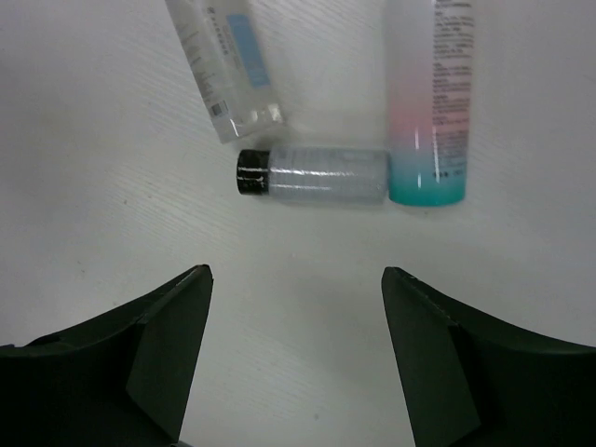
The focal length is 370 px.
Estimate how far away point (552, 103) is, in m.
0.22
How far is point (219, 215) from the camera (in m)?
0.26
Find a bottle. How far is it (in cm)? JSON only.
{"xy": [429, 34], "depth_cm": 17.8}
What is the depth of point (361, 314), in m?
0.27
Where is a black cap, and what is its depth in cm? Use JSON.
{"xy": [251, 168], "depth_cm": 21.9}
